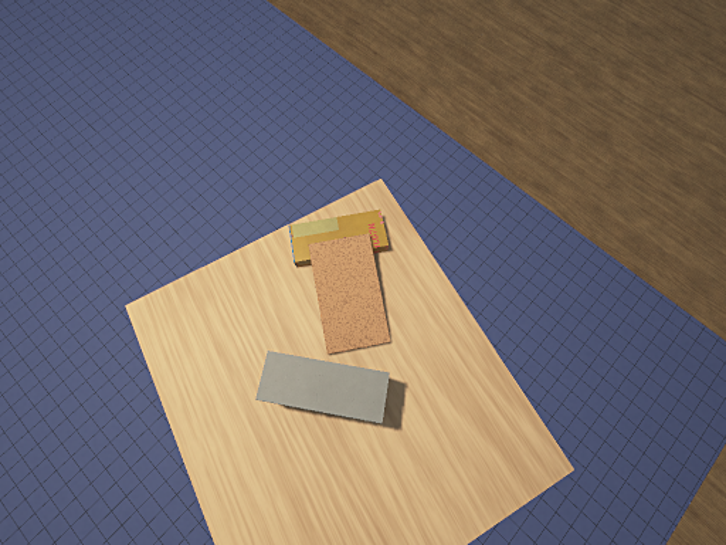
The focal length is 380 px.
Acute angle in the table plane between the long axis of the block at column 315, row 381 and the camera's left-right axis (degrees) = 10
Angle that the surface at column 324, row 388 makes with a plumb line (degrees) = 90
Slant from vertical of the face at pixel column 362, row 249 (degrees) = 80
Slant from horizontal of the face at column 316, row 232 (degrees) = 0
